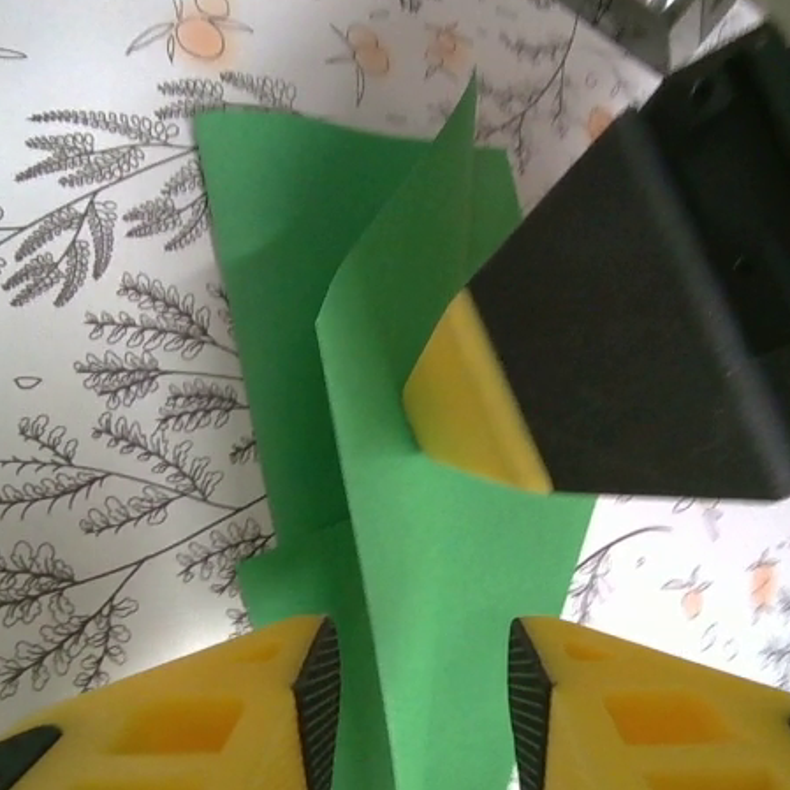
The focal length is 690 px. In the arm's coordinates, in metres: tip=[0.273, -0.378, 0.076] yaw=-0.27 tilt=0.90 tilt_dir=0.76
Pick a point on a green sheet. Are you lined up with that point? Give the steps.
Green sheet: pixel (402, 224)
Where the gripper would land if it went straight down: (270, 632)
Gap right in the image ≈ 0.023 m
Gap up in the image ≈ 0.093 m
Image right, in the arm's axes = (cos(yaw), sin(yaw)) = (cos(-0.27), sin(-0.27)) = (0.964, -0.267)
Image up, in the arm's axes = (-sin(yaw), cos(yaw)) = (0.267, 0.964)
Move = gap right * image right + gap up * image up = 0.023 * (0.964, -0.267) + 0.093 * (0.267, 0.964) = (0.047, 0.084) m
Target = tip + move = (0.273, -0.378) + (0.047, 0.084) = (0.320, -0.294) m
Distance to move = sqrt(0.047^2 + 0.084^2) = 0.096 m
Lined up (within 0.02 m)? 0.096 >= 0.02, so no
